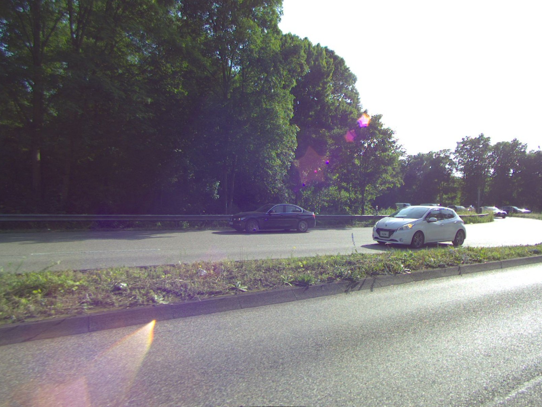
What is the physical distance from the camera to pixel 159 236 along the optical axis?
1237cm

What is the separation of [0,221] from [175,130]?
30.7 ft

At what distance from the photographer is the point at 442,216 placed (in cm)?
1190

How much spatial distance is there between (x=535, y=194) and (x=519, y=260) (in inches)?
2912

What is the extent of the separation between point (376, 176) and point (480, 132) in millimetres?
55892

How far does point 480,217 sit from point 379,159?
14.7 metres

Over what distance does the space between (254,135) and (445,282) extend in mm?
14429

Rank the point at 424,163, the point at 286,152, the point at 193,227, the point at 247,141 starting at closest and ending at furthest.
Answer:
the point at 193,227 → the point at 247,141 → the point at 286,152 → the point at 424,163

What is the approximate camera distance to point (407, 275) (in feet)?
23.0

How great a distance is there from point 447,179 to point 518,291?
244ft

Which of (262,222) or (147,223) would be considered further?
(147,223)

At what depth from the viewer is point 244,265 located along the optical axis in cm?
634

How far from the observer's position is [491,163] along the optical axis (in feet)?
221

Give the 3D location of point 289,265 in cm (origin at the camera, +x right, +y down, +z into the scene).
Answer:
(37, 117, 655)

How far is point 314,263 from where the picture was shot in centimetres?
675

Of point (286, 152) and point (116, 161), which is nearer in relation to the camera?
point (286, 152)

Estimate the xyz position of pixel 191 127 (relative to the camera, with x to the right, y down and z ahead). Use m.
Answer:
(-4.64, -4.28, 19.75)

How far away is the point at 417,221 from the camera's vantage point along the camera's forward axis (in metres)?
11.6

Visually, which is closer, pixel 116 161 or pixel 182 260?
pixel 182 260

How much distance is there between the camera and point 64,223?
17.2 m

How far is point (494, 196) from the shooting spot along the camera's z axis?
67.6 m

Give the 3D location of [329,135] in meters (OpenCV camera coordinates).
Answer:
(5.18, -5.80, 29.62)

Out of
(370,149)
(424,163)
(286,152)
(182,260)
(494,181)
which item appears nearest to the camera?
(182,260)
